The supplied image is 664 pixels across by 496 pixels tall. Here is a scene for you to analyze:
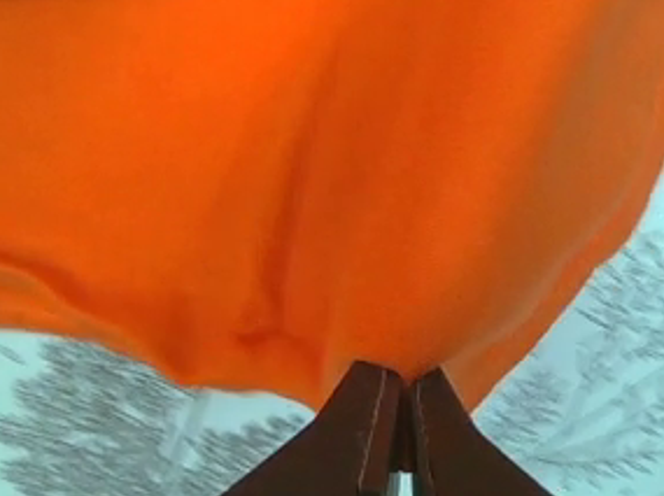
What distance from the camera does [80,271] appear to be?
0.228 m

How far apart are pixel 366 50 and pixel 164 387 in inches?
4.62

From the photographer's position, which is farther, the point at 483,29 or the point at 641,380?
the point at 641,380

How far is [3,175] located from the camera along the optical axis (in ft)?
0.734

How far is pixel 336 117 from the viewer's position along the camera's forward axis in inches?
7.85

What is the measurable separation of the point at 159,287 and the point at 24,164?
0.043m

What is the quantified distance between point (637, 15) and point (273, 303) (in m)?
0.103

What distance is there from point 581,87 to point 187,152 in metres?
0.092

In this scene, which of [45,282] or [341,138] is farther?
[45,282]

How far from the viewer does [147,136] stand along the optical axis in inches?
8.50

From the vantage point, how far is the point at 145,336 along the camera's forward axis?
23.1 cm

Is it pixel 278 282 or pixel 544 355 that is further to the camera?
pixel 544 355

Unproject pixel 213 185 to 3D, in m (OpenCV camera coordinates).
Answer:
(-0.027, -0.014, 0.215)

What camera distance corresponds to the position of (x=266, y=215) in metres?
0.211

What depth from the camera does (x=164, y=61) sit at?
210mm

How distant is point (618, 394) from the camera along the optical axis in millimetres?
254

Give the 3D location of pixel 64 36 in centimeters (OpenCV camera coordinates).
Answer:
(-6.0, -4.8, 21.1)

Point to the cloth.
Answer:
[383,40]
